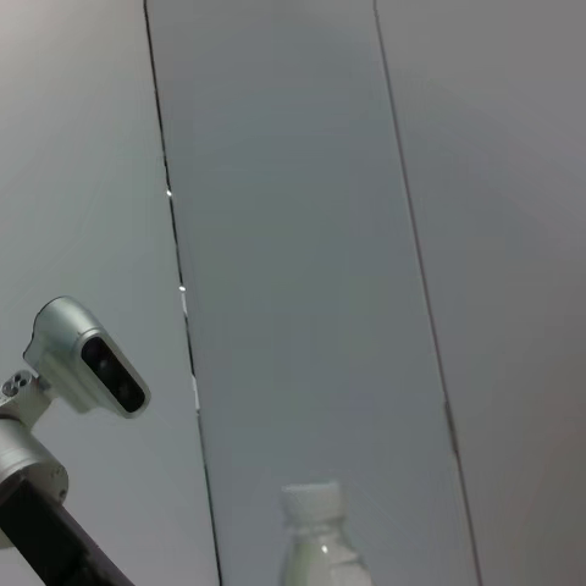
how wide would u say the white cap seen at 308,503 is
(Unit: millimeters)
about 20 mm
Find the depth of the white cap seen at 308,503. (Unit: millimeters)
about 379 mm
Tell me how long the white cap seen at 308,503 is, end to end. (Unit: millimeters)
about 32 mm
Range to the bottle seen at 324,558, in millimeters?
about 375 mm
